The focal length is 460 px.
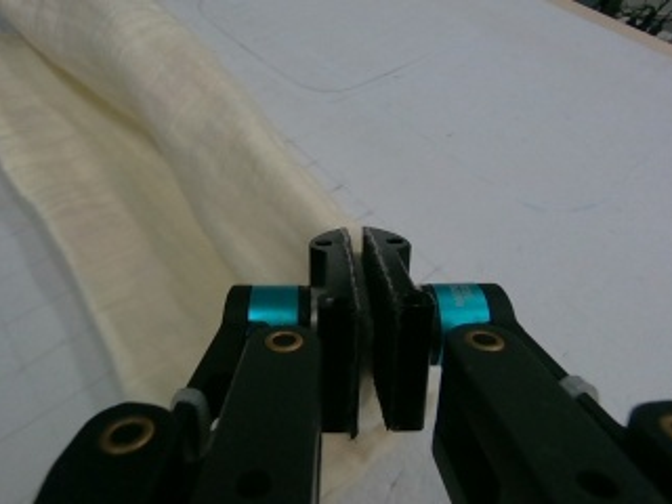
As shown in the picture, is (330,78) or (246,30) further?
(246,30)

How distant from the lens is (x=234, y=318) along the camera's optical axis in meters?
0.082

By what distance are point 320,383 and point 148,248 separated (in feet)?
0.454

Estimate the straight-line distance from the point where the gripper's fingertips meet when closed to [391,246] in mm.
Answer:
21

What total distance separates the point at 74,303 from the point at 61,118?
11.0cm

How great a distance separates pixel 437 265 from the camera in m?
0.190

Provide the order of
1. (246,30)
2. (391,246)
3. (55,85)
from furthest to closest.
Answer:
(246,30)
(55,85)
(391,246)

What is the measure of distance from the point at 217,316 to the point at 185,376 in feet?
0.080

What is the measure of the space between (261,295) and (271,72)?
21.2cm

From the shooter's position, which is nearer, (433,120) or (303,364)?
(303,364)

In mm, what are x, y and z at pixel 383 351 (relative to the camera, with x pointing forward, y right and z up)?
(83, 8, -18)

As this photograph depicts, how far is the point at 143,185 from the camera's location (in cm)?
19.6

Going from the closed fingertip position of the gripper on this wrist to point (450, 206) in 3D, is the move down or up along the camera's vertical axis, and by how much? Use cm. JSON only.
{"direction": "up", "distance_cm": 2.7}

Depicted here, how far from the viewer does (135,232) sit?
0.599 ft

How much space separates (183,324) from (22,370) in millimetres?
54

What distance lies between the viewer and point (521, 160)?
0.775ft

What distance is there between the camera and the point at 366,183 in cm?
21.5

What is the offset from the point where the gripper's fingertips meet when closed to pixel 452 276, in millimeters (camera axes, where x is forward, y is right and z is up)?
(75, 45, -3)

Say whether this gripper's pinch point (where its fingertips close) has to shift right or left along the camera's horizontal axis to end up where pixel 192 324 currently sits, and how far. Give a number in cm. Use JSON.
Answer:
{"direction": "left", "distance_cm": 5.3}

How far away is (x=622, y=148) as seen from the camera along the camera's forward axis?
252 mm

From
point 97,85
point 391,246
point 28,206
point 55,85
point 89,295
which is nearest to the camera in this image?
point 391,246

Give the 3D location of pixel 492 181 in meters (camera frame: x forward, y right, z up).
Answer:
(0.224, 0.075, 0.034)

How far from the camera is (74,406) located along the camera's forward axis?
0.140m

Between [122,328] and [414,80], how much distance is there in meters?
0.210

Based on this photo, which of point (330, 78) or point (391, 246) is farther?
point (330, 78)

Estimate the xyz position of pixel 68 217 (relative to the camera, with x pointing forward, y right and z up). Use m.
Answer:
(0.183, -0.112, 0.014)

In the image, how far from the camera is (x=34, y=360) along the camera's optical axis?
147mm
